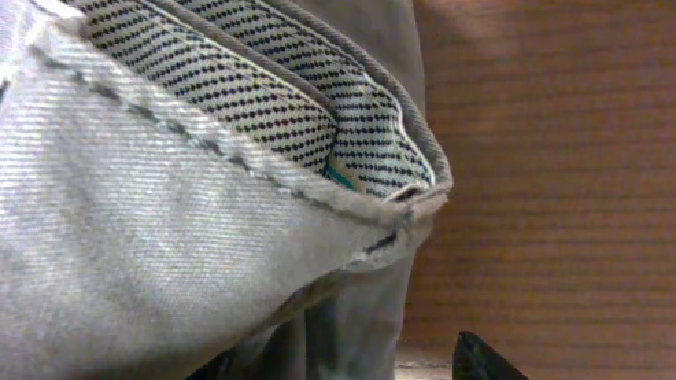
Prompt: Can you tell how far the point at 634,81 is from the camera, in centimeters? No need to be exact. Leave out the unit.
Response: 11

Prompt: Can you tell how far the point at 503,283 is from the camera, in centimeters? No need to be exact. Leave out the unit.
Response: 11

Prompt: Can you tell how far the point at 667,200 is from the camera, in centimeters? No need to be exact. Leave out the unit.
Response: 10

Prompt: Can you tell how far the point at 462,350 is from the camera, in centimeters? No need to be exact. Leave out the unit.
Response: 9

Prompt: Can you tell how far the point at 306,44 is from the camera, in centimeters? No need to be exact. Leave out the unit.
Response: 8

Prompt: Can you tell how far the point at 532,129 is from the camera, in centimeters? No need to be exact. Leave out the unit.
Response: 11

